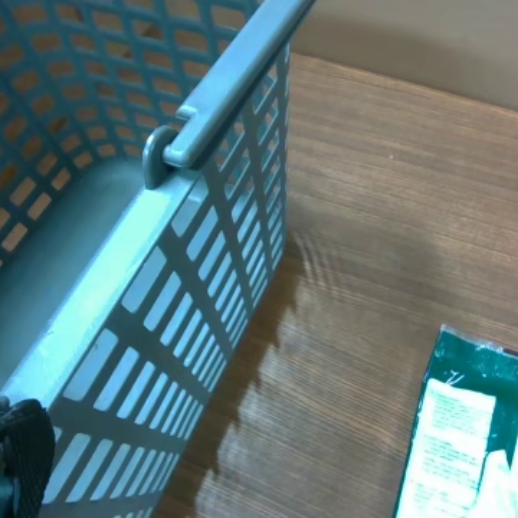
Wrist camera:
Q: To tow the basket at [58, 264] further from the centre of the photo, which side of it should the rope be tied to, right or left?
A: left
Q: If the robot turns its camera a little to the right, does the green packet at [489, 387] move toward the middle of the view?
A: yes
